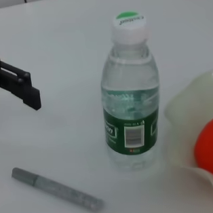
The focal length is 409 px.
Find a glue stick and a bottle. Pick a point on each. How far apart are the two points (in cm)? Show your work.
Glue stick: pixel (56, 190), depth ≈ 45.1 cm
Bottle: pixel (131, 98), depth ≈ 40.6 cm
Offset in the image plane ≈ 12.5 cm
Depth offset = 45.1 − 40.6 = 4.5 cm
Straight-line distance = √(offset in the image plane² + depth offset²) = √(12.5² + 4.5²) = 13.3 cm
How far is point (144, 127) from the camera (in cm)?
42.9
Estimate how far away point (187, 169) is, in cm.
47.4
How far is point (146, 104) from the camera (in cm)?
41.3
